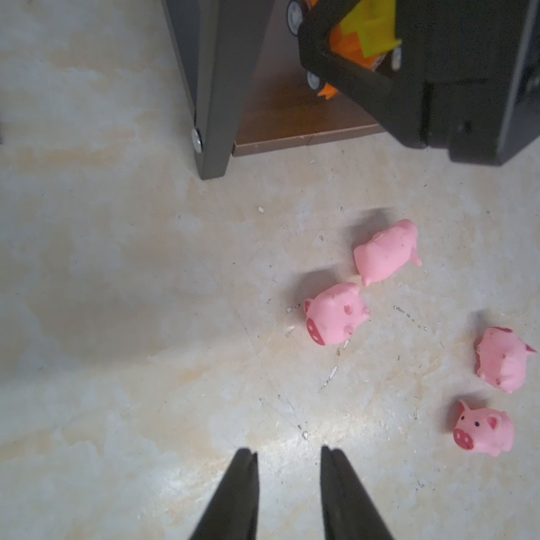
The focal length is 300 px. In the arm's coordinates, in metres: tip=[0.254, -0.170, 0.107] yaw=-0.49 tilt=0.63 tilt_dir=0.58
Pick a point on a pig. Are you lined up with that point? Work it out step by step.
Pig: pixel (484, 426)
Spot straight below the gripper: (226, 379)
Offset right in the image ≈ 0.179 m
Offset up in the image ≈ -0.038 m
Image right, in the arm's axes = (cos(yaw), sin(yaw)) = (cos(-0.49), sin(-0.49)) = (0.882, -0.471)
Image up, in the arm's axes = (-sin(yaw), cos(yaw)) = (0.471, 0.882)
Move = offset right * image right + offset up * image up = 0.179 * (0.882, -0.471) + (-0.038) * (0.471, 0.882) = (0.140, -0.118) m
New position = tip + move = (0.254, -0.170) + (0.140, -0.118) = (0.394, -0.288) m
Distance to move = sqrt(0.140^2 + (-0.118)^2) = 0.183 m
Lined up (within 0.02 m)? 0.183 >= 0.02, so no
